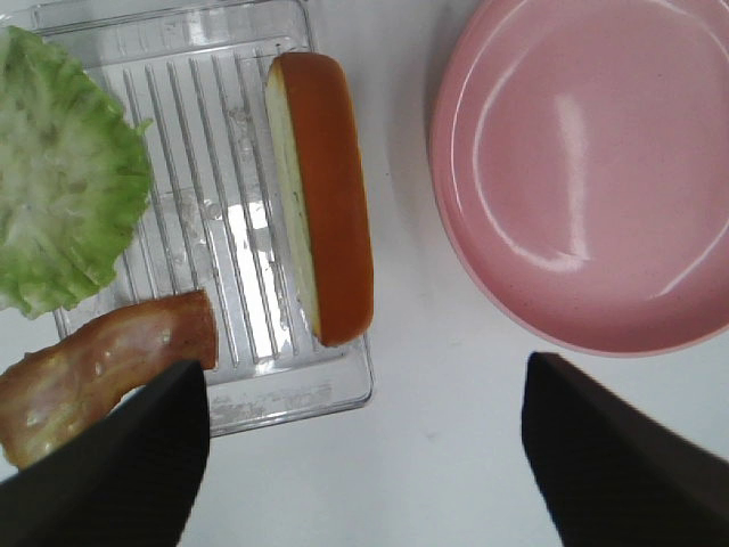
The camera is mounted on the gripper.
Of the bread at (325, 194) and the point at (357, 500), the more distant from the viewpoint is the point at (357, 500).
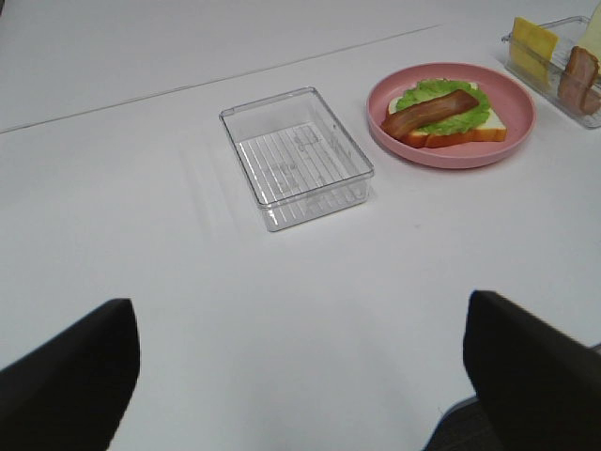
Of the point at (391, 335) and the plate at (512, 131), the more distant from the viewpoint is the plate at (512, 131).
